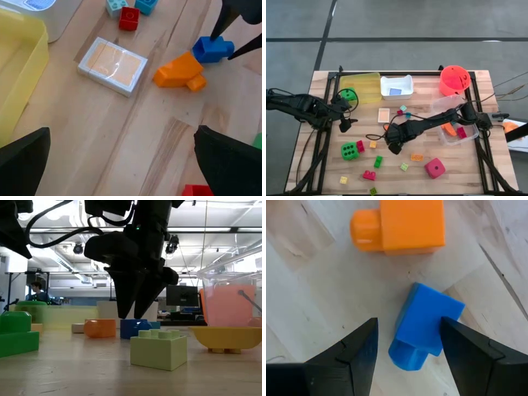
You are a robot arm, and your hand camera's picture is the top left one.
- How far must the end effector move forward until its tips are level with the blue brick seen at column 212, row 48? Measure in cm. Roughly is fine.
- Roughly 23 cm
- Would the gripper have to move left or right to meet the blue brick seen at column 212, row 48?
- Right
